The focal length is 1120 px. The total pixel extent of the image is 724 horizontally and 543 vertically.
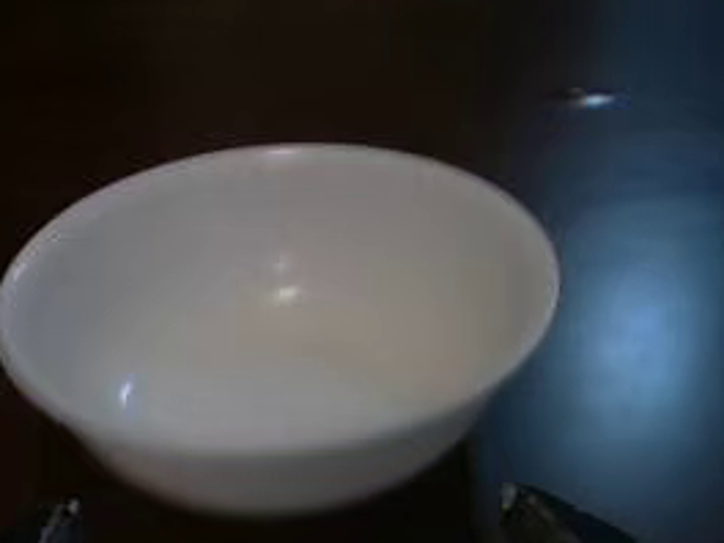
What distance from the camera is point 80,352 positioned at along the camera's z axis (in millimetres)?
325

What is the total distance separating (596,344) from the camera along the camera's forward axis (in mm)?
384

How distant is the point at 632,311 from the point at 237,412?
14.4cm

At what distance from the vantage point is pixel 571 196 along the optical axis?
1.560 ft

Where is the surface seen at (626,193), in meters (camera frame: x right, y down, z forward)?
(0.103, -0.030, 0.478)

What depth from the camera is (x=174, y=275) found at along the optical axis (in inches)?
14.17

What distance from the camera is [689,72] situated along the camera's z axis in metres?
0.581

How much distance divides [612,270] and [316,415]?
0.455 ft

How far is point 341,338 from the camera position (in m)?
0.359

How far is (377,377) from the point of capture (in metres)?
0.349

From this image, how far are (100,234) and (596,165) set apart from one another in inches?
9.28

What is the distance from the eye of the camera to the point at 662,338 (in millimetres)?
386

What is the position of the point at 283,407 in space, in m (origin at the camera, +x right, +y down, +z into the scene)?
(-0.023, 0.041, 0.341)

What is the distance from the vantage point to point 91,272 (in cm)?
34.0

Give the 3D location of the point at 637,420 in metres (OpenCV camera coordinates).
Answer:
(0.080, 0.045, 0.348)
